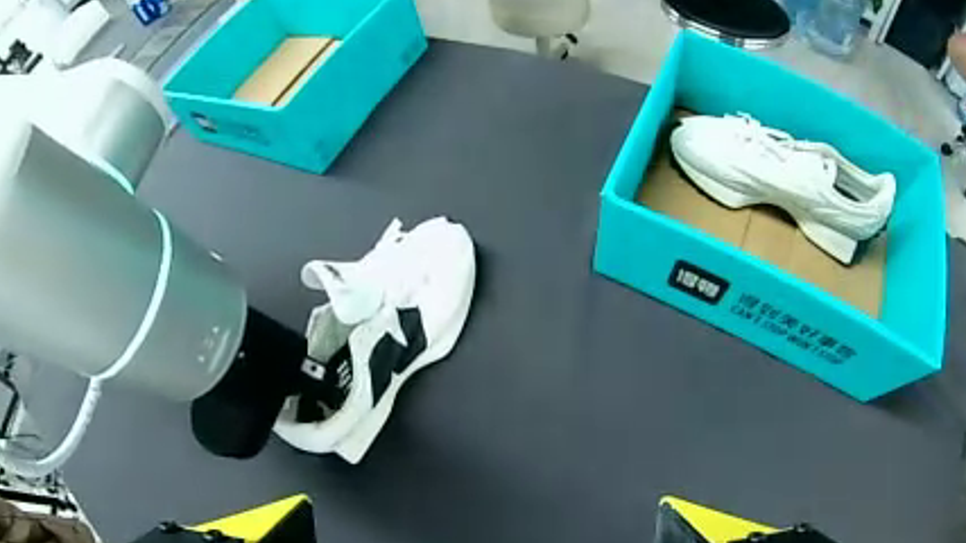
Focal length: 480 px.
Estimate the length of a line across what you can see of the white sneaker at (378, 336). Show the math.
Real size ~ 25.8 cm
Edge pixels: (355, 463), (399, 222)
Size in pixels = sqrt((399 - 355)**2 + (463 - 222)**2) = 245 px
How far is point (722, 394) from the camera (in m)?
0.453
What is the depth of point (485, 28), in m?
1.810
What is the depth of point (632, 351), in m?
0.484
